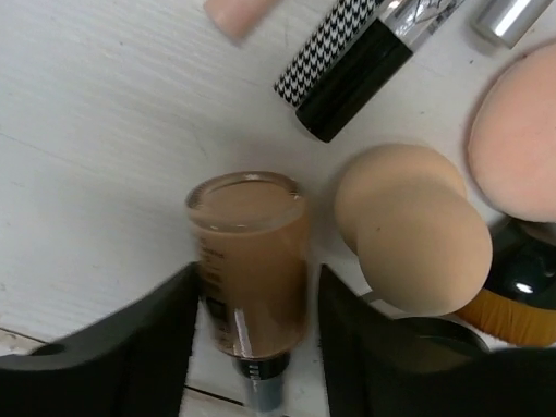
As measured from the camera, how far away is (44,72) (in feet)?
0.426

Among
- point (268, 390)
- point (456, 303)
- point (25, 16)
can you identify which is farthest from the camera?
point (268, 390)

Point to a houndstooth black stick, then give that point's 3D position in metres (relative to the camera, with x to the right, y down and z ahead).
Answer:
[333, 41], at (0.015, -0.045, 0.118)

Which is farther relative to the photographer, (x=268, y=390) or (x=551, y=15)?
(x=268, y=390)

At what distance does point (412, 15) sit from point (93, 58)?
91 millimetres

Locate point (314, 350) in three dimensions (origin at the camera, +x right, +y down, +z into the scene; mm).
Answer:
(16, 61, 180)

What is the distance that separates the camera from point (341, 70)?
0.119 metres

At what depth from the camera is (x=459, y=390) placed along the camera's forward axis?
41 millimetres

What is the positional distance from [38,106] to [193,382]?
0.429 ft

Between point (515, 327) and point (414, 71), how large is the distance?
0.088 metres

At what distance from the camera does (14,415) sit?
0.160 feet

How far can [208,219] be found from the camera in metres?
0.119

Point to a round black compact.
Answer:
(432, 336)

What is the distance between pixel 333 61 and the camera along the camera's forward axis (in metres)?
0.119

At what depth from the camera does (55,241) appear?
15.8cm

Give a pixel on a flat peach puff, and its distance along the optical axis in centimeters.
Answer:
(548, 123), 12.6 centimeters

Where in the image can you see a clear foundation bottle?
[249, 265]

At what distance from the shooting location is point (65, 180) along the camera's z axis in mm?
146

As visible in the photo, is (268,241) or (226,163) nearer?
(268,241)

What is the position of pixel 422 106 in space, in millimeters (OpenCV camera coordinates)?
(44, -31, 130)

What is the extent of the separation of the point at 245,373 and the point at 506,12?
13.2 centimetres
